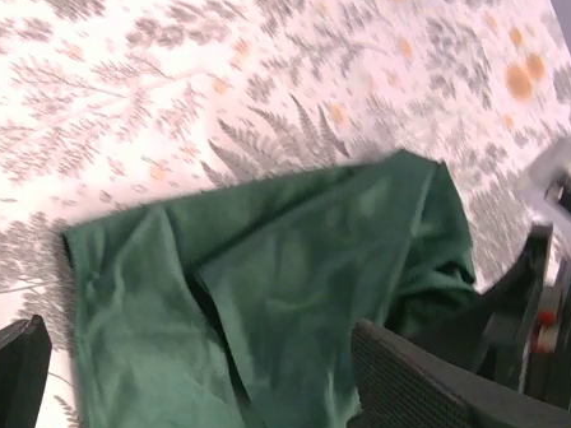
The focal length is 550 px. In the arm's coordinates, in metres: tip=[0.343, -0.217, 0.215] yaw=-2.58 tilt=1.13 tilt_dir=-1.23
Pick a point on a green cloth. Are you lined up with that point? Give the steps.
Green cloth: pixel (233, 275)
Going straight down, the gripper lands at: (56, 351)
Error right in the image ~ 0.108 m
Error up in the image ~ 0.050 m
Image right, in the arm's axes = (cos(yaw), sin(yaw)) = (cos(-2.58), sin(-2.58)) = (-0.846, -0.533)
Image up, in the arm's axes = (-sin(yaw), cos(yaw)) = (0.533, -0.846)
Move = error right * image right + error up * image up = 0.108 * (-0.846, -0.533) + 0.050 * (0.533, -0.846) = (-0.065, -0.100) m
Goal = tip + move = (0.343, -0.217) + (-0.065, -0.100) = (0.278, -0.317) m
Distance to move = sqrt((-0.065)**2 + (-0.100)**2) = 0.119 m
Lined up (within 0.02 m)? 0.119 >= 0.02, so no
